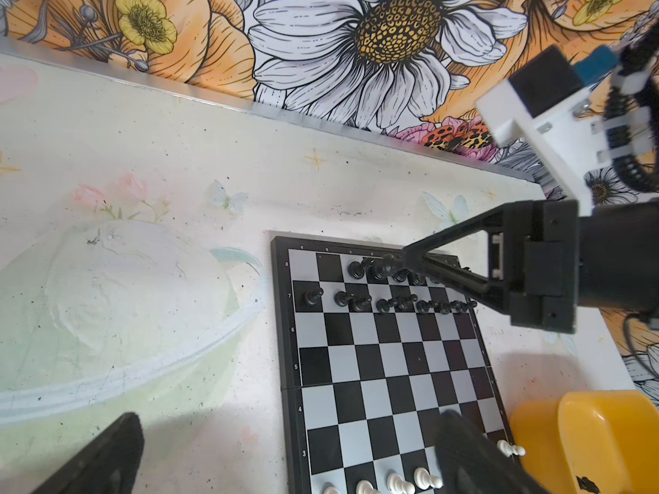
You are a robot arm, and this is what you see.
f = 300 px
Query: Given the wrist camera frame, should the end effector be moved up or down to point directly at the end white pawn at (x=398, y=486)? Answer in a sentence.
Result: Seen from the hand camera, aiming at the end white pawn at (x=398, y=486) calls for a shift down.
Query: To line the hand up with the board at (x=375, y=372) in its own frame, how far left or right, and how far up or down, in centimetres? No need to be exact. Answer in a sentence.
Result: To line the gripper up with the board at (x=375, y=372) in its own frame, it should move 9 cm right and 15 cm down.
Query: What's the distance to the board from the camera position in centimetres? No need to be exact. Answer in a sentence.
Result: The distance from the camera to the board is 31 cm.
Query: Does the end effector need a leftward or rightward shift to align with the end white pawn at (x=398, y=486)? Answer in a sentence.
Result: In this image, the end white pawn at (x=398, y=486) sits on the gripper's right.
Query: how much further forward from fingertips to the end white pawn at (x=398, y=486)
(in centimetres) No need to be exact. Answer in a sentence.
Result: The approach-axis offset between the TCP and the end white pawn at (x=398, y=486) is 9 cm.
